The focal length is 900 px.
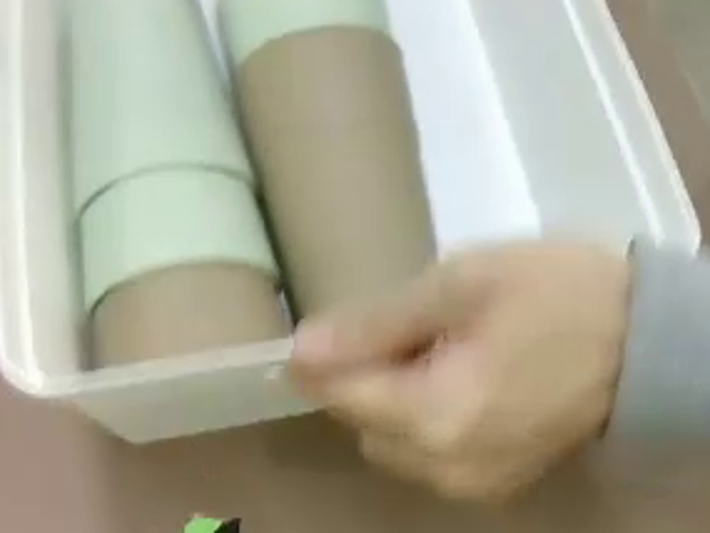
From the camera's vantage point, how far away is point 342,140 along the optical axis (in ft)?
1.24

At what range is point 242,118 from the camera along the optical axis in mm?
405

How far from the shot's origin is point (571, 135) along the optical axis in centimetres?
40.4

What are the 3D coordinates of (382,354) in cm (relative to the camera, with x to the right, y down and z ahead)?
(0.9, 2.9, 29.3)

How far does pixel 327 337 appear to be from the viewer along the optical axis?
0.29 meters

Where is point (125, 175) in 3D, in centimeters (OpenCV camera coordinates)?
(-9.4, -3.7, 35.7)

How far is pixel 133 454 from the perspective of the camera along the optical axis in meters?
0.51

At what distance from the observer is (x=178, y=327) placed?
330 mm

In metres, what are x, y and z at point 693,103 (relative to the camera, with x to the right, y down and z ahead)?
(0.267, -0.130, 0.666)

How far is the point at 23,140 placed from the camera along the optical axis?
34.2 centimetres

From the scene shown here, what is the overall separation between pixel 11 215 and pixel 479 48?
0.933 ft

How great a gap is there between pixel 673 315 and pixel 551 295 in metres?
0.04

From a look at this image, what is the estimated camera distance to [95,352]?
0.35 metres

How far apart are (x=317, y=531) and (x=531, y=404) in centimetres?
24.5

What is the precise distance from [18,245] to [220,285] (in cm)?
7.9

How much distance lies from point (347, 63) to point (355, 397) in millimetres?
165

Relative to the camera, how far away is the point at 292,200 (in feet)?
1.24

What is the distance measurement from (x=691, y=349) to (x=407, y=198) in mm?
148
